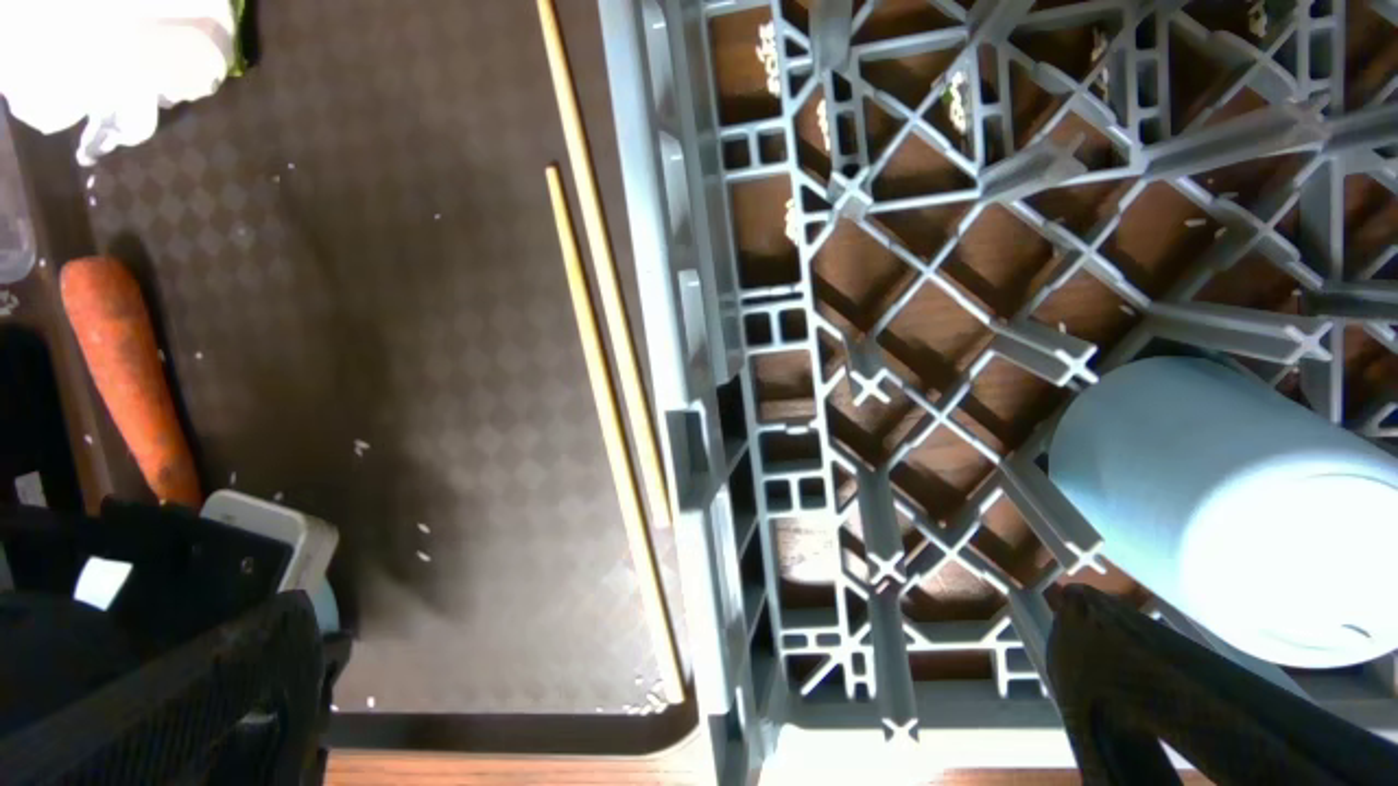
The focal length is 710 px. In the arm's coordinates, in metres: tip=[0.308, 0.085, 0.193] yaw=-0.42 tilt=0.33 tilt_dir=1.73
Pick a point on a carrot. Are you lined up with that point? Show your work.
Carrot: pixel (103, 304)
Spot straight below the gripper: (786, 403)
Offset right in the picture ≈ -0.306 m
Offset up in the picture ≈ 0.038 m
Picture right, in the arm's axes = (cos(yaw), sin(yaw)) = (cos(-0.42), sin(-0.42)) = (0.913, -0.408)
Picture up, in the arm's axes = (-sin(yaw), cos(yaw)) = (0.408, 0.913)
Move = offset right × picture right + offset up × picture up = -0.306 × (0.913, -0.408) + 0.038 × (0.408, 0.913) = (-0.264, 0.160) m
Target = tip + move = (0.308, 0.085) + (-0.264, 0.160) = (0.044, 0.245) m
Length of the move = √((-0.264)² + 0.160²) = 0.309 m
Lined up (within 0.02 m)? 0.309 ≥ 0.02, so no
